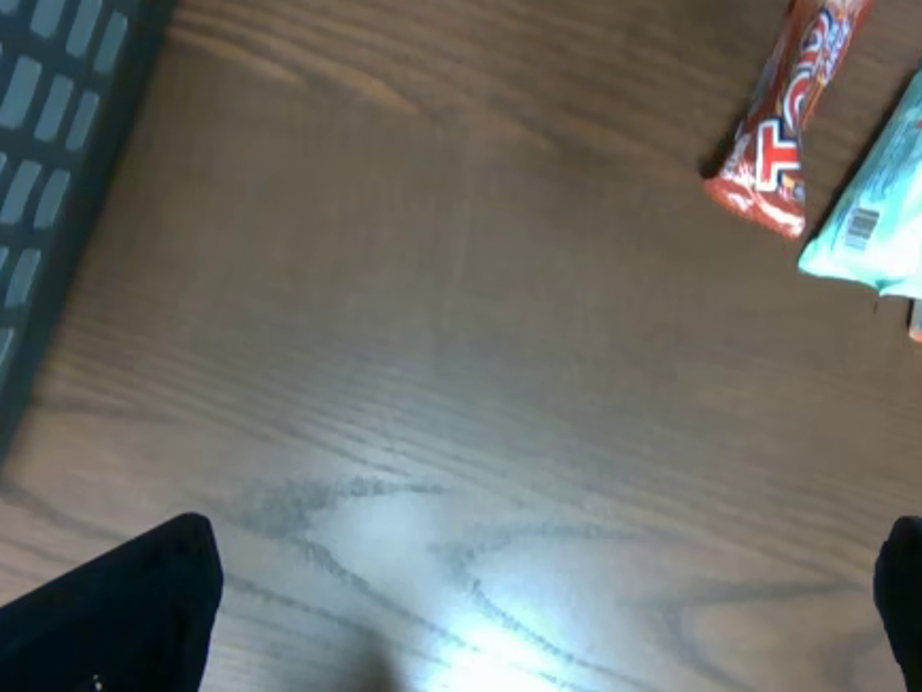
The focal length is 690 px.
From fingertips to the grey basket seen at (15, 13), what's the distance? Roughly is fine. Say it as you would aloud. -> twenty-seven centimetres
